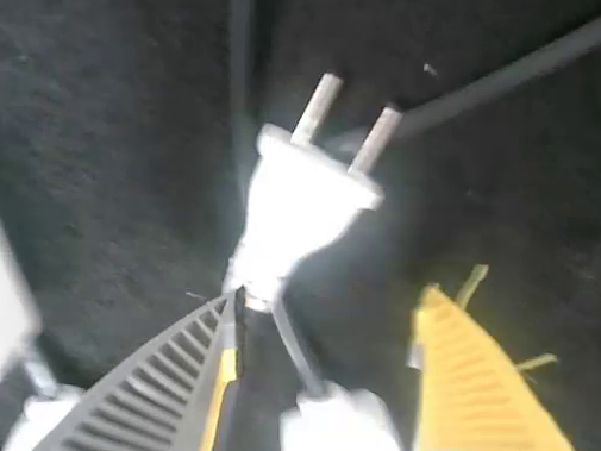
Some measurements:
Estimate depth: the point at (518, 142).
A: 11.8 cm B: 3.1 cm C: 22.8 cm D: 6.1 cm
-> A: 11.8 cm
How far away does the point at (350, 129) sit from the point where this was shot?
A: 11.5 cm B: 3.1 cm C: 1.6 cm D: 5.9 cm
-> A: 11.5 cm
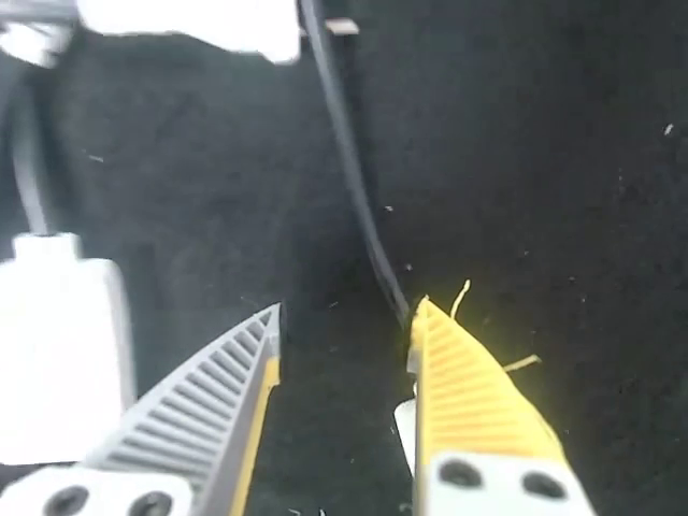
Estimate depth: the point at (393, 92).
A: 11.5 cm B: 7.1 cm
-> A: 11.5 cm
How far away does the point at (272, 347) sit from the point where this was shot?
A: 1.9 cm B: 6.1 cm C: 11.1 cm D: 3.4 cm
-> C: 11.1 cm
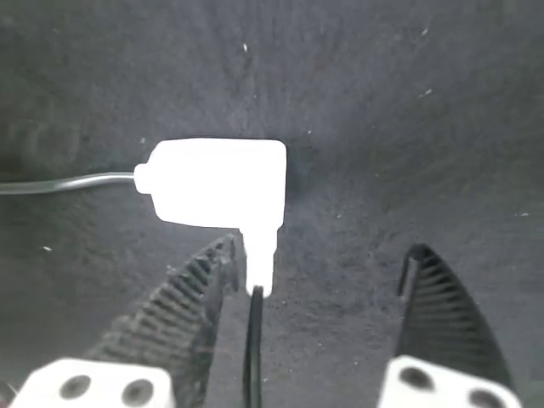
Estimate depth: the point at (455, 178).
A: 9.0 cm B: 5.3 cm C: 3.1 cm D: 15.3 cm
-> D: 15.3 cm
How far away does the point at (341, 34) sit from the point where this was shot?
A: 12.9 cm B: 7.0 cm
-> A: 12.9 cm
